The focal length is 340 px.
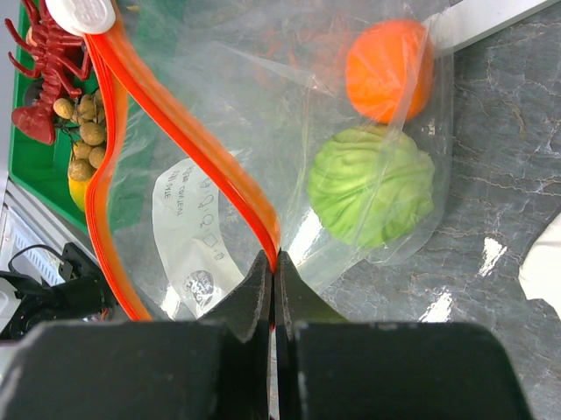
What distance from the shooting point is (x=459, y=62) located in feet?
0.928

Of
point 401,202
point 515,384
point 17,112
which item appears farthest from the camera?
point 17,112

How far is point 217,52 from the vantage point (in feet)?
1.230

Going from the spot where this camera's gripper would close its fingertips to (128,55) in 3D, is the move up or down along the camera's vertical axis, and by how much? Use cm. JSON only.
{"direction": "up", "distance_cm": 7.4}

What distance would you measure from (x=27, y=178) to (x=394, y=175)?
21.53 inches

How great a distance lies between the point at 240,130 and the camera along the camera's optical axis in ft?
1.204

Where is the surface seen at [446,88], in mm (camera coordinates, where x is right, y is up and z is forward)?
(143, 104, 289)

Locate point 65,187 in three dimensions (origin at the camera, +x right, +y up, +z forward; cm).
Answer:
(-33.3, 3.7, 53.1)

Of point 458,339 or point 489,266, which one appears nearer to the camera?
point 458,339

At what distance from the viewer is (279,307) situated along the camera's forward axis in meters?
0.087

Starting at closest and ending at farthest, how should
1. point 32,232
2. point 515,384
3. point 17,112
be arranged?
point 515,384, point 17,112, point 32,232

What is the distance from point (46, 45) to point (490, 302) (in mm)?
559

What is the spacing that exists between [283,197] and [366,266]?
10.8 cm

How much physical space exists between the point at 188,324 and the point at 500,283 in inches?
12.78

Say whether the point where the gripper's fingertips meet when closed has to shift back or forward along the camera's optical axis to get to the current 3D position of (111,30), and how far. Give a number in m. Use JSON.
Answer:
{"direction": "back", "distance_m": 0.034}

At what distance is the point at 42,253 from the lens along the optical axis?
0.623 metres

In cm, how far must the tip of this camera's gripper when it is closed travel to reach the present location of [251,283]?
4.5

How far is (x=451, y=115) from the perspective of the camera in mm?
290

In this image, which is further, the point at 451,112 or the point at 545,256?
the point at 451,112

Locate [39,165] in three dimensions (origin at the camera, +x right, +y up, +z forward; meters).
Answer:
(-0.392, 0.074, 0.555)

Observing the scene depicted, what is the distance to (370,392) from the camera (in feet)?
0.099

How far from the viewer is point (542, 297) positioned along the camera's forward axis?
0.884ft

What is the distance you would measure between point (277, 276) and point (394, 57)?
0.631ft

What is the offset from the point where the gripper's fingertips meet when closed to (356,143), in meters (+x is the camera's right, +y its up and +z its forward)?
(0.059, 0.071, 0.102)

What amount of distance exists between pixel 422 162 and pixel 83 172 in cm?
38.4

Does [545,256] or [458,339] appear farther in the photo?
[545,256]

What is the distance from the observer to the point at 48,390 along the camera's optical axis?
3.0cm
